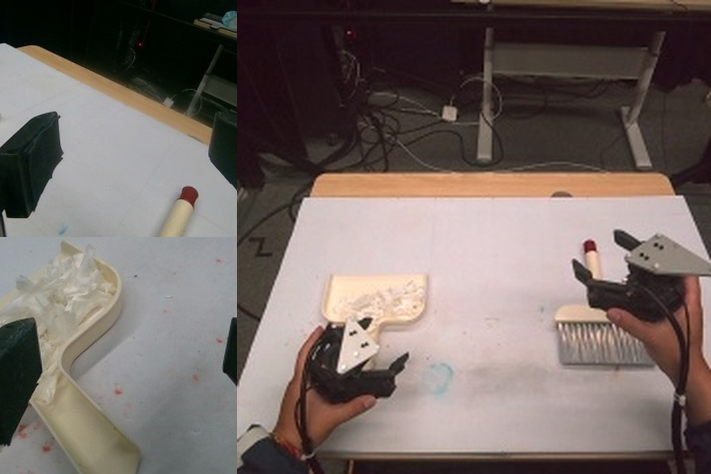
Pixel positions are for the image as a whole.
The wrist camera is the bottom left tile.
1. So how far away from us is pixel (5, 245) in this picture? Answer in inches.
10.3 in
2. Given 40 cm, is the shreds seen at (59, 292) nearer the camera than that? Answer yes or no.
yes
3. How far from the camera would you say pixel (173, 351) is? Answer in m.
0.156 m
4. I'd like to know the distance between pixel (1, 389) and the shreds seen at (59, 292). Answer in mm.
108 mm
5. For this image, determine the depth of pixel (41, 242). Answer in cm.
25.2 cm
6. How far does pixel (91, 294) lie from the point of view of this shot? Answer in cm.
16.9 cm
